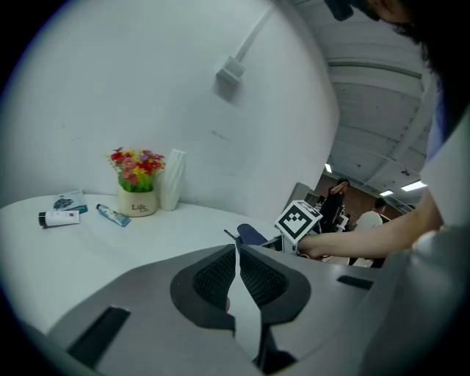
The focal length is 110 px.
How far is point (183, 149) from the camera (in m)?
0.378
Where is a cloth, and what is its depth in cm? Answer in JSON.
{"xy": [250, 233], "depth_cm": 31.7}
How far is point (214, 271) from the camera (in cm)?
7.2
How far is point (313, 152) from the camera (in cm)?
104.3
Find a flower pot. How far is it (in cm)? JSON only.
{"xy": [136, 176], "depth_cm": 20.9}
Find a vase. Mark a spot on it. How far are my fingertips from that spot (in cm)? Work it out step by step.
Where the fingertips would meet: at (243, 240), depth ≈ 11.0 cm
Vase: at (173, 183), depth ≈ 32.8 cm
Ahead = object depth - fingertip depth = 32.8 - 11.0 = 21.8 cm
Right of the fingertips ≈ -20.8 cm
Down from the fingertips ≈ -7.1 cm
Distance = √(ahead² + right² + down²) = √(21.8² + (-20.8)² + (-7.1)²) = 31.0 cm
